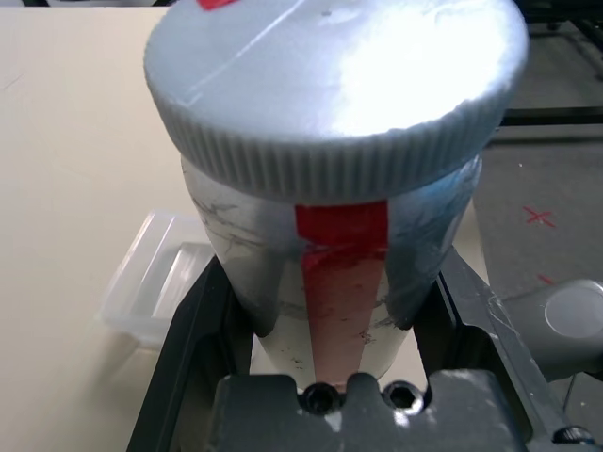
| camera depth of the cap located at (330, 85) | 4.7cm |
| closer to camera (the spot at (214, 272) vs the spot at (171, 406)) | the spot at (171, 406) |
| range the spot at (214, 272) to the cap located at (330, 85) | 6.2cm |
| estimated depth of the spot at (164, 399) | 6.8cm |
